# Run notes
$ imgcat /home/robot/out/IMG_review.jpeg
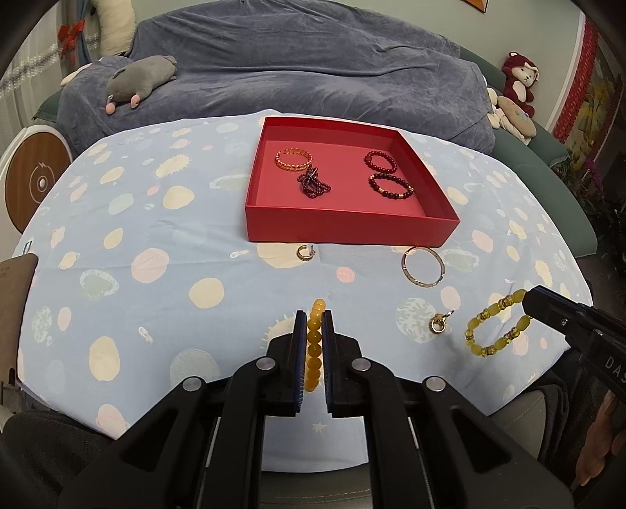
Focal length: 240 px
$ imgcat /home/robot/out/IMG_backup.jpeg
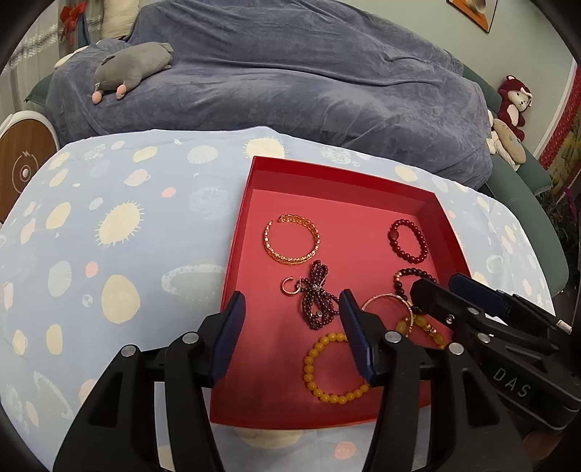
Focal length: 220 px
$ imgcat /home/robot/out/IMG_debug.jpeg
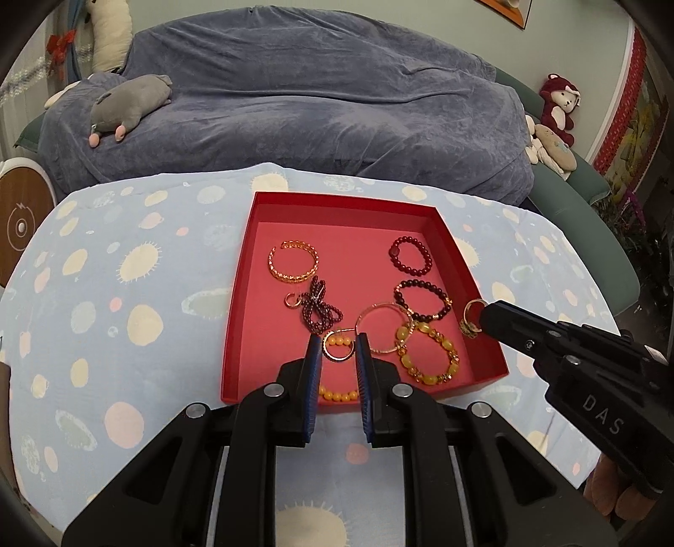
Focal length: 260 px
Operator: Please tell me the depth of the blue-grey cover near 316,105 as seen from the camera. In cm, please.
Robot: Around 83.5 cm.
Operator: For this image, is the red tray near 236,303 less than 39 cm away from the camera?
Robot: Yes.
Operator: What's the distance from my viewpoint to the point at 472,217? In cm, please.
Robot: Around 43.9 cm.
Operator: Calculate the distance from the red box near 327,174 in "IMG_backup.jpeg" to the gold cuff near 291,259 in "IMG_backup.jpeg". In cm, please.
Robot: Around 10.9 cm.
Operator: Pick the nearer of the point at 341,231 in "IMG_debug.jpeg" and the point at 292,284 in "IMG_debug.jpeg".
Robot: The point at 292,284 in "IMG_debug.jpeg".
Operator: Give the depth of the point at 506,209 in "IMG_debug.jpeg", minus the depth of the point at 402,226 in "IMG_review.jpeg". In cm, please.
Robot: 25.7 cm.
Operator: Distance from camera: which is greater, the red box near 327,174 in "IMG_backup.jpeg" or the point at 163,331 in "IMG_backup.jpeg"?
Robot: The red box near 327,174 in "IMG_backup.jpeg".
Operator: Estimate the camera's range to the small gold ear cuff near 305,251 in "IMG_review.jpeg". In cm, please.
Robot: Around 25.4 cm.
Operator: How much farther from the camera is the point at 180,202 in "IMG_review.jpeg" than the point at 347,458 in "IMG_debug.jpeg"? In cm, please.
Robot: 10.4 cm.
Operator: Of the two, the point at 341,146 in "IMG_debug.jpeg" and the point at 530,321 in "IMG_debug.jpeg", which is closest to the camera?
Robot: The point at 530,321 in "IMG_debug.jpeg".
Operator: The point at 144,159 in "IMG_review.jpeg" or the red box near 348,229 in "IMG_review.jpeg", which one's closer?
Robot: The red box near 348,229 in "IMG_review.jpeg".
